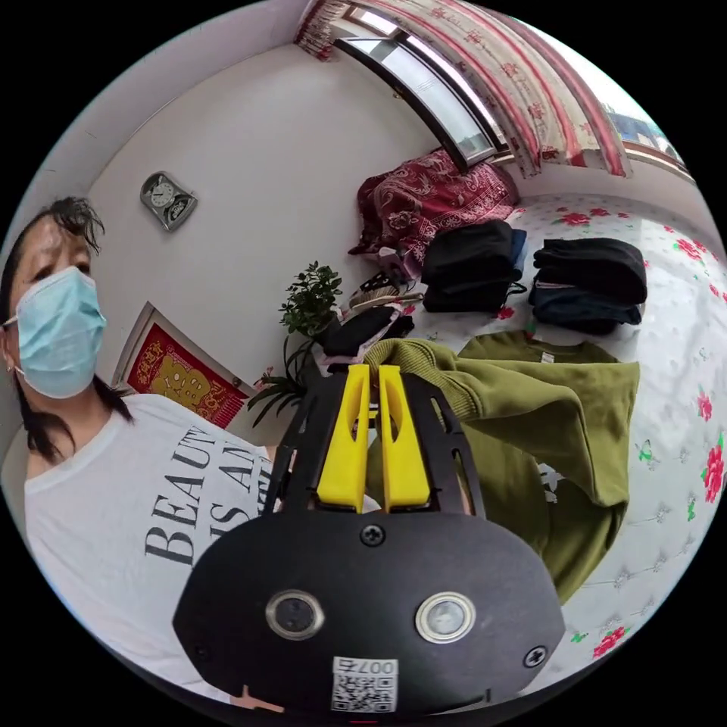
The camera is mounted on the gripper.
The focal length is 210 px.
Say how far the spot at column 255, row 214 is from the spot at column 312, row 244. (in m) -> About 0.47 m
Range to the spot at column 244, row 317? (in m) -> About 1.38 m
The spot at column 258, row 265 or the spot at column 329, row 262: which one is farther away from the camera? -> The spot at column 329, row 262
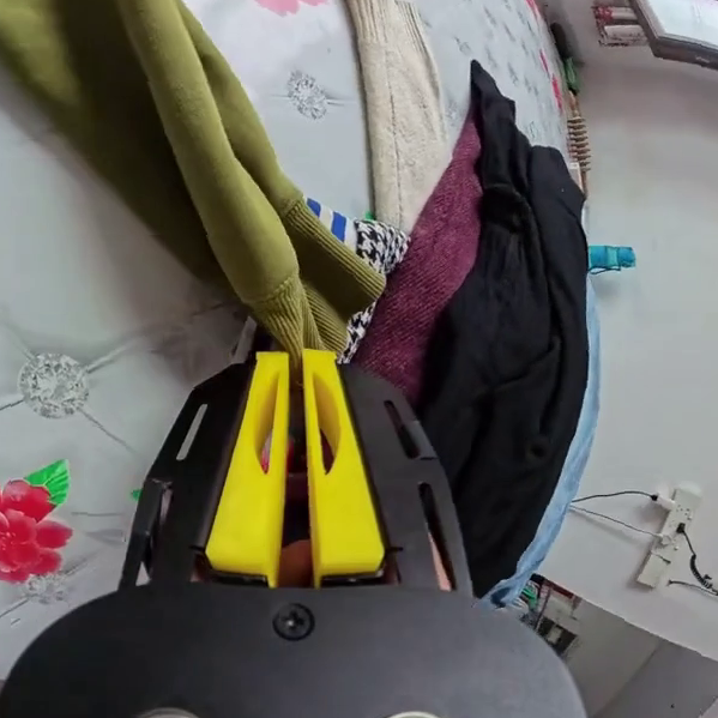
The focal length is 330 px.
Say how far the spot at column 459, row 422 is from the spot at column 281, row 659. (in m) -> About 0.31 m
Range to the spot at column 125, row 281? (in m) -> About 0.16 m
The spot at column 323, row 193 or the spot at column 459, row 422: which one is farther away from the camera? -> The spot at column 459, row 422
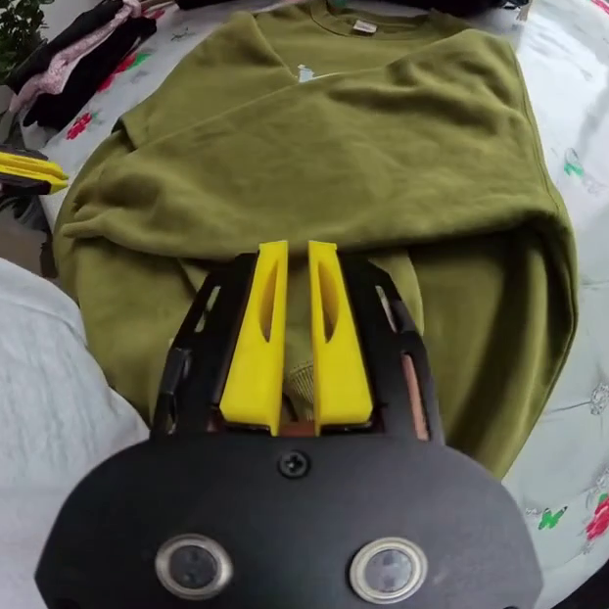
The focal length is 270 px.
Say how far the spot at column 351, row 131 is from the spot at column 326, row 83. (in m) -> About 0.09 m
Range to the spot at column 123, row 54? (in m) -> About 0.40 m
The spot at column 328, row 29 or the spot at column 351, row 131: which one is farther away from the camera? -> The spot at column 328, row 29
